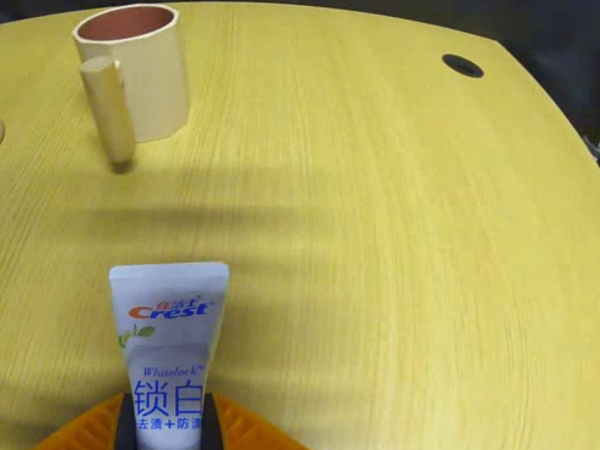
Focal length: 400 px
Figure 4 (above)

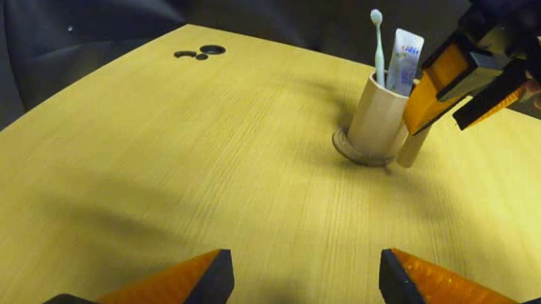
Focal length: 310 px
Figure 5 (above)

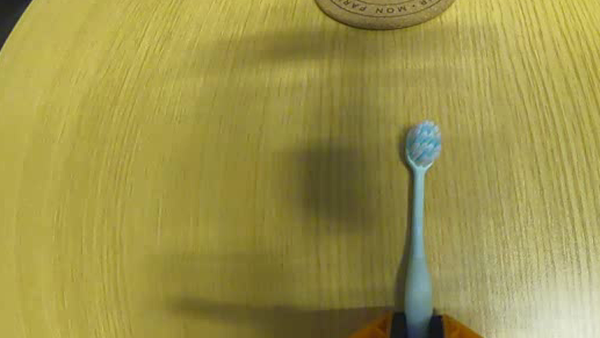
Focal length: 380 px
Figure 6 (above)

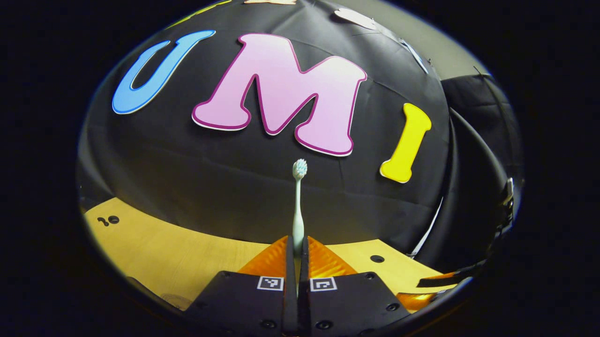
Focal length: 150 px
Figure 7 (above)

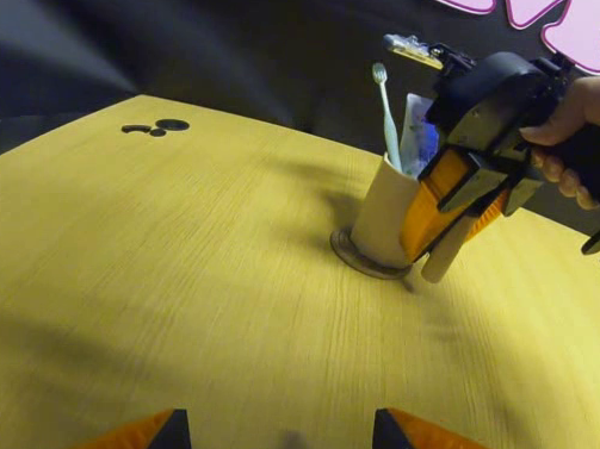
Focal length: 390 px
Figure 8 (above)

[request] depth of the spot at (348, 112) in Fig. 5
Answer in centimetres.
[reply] 45.2 centimeters
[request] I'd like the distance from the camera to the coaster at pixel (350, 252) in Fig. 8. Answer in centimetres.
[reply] 35.5 centimeters
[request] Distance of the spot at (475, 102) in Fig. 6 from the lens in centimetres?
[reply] 16.6 centimeters
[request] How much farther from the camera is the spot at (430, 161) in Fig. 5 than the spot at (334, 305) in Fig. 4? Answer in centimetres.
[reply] 15.3 centimeters
